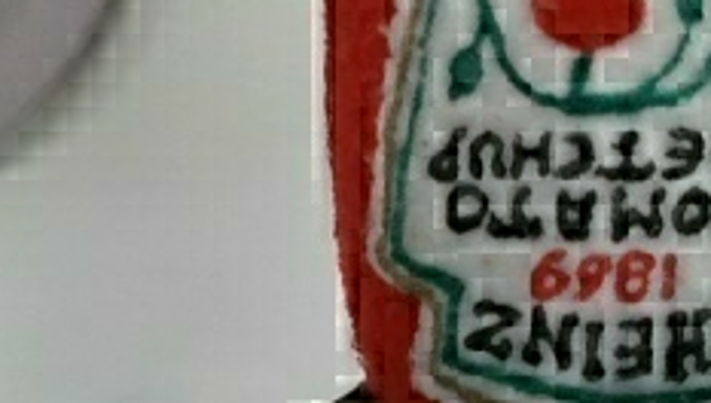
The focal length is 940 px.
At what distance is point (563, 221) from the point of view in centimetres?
12.6

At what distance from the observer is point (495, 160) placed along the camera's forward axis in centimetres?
12.6

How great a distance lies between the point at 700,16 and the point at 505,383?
0.181 feet

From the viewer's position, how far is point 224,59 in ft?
1.23

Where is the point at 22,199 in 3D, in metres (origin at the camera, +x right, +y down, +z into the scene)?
(-0.130, 0.000, 0.370)

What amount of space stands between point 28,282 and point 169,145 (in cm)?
7.6

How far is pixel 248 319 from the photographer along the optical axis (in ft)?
1.18

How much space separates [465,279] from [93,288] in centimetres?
26.4

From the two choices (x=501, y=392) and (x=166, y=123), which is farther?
(x=166, y=123)

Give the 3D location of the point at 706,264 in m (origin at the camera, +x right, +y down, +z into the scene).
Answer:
(0.047, 0.008, 0.127)

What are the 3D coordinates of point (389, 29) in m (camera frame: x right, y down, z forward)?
(0.005, -0.023, 0.128)

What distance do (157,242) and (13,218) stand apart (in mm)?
57

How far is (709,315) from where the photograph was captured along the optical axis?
0.417 feet

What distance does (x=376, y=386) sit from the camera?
0.433ft

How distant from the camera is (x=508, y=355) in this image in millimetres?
127

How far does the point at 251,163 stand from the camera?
36.9 centimetres

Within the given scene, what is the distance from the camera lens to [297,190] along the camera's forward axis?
0.37m

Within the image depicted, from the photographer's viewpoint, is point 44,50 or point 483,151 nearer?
point 483,151

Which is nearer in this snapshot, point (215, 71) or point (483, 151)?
point (483, 151)

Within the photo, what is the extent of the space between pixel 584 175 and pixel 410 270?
27mm

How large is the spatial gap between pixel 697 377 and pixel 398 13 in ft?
0.21
